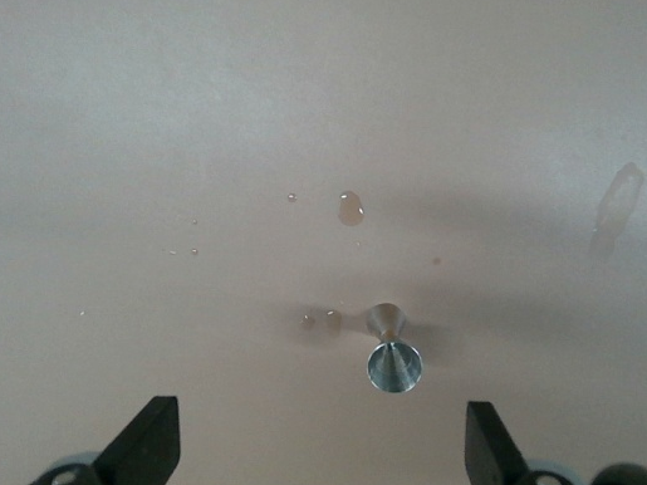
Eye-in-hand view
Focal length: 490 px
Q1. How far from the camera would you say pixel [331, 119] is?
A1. 0.493m

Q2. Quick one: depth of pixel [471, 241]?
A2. 0.510m

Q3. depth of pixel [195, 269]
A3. 0.531m

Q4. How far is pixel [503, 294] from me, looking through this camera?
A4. 0.519m

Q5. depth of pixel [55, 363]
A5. 0.560m

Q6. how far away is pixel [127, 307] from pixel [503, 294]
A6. 0.409m

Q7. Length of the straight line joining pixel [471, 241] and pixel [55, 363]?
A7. 0.479m

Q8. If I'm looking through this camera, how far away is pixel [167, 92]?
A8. 0.496m

